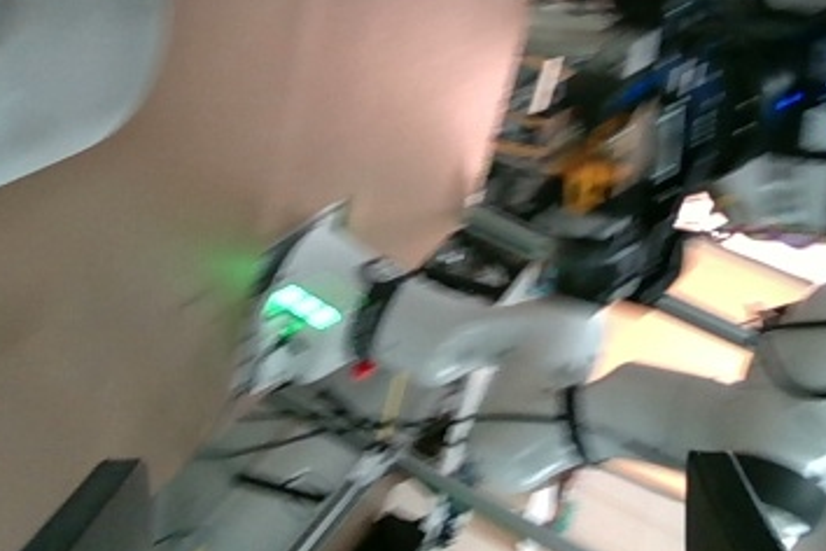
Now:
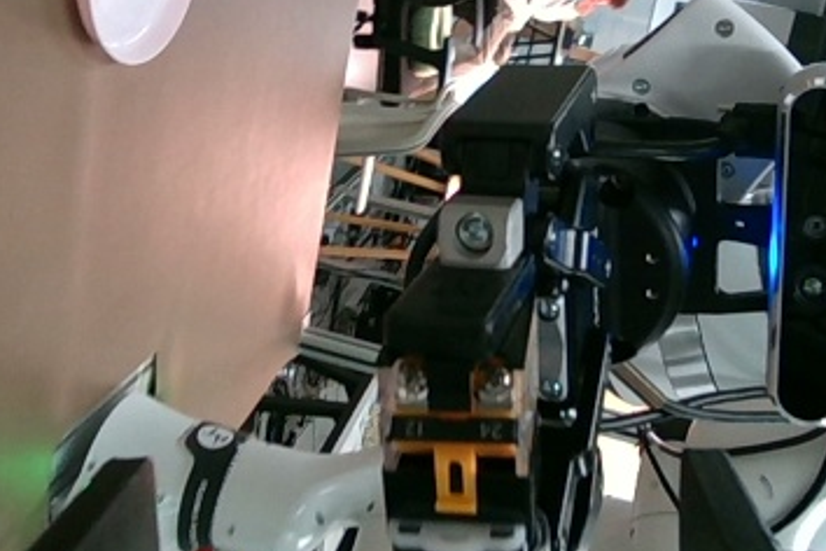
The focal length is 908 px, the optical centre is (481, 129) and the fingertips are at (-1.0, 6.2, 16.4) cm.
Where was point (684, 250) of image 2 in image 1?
[773, 108]
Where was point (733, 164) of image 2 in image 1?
out of view
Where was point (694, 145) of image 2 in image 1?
[788, 28]
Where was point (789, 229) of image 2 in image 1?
out of view
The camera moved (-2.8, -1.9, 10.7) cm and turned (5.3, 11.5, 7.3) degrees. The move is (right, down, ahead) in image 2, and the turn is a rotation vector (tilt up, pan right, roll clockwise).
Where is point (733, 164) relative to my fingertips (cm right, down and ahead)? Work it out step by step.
Match in image 1: out of view, so can't triangulate
Depth by eye ≈ 31.2 cm
Right of the camera = (x - centre x) * depth / focal length = (733 - 481) * 31.2 / 908 = 8.7 cm
Down from the camera = (y - centre y) * depth / focal length = (164 - 129) * 31.2 / 908 = 1.2 cm
From the fingertips = (right, down, depth) - fingertips = (8.7, 1.2, 31.2) - (-1.0, 6.2, 16.4) = (9.7, -5.0, 14.8) cm
Is that point where the fingertips would close? no
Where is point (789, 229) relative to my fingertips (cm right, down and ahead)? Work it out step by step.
Match in image 1: out of view, so can't triangulate
Depth by eye ≈ 29.7 cm
Right of the camera = (x - centre x) * depth / focal length = (789 - 481) * 29.7 / 908 = 10.1 cm
Down from the camera = (y - centre y) * depth / focal length = (229 - 129) * 29.7 / 908 = 3.3 cm
From the fingertips = (right, down, depth) - fingertips = (10.1, 3.3, 29.7) - (-1.0, 6.2, 16.4) = (11.1, -2.9, 13.3) cm
Is that point where the fingertips would close? no
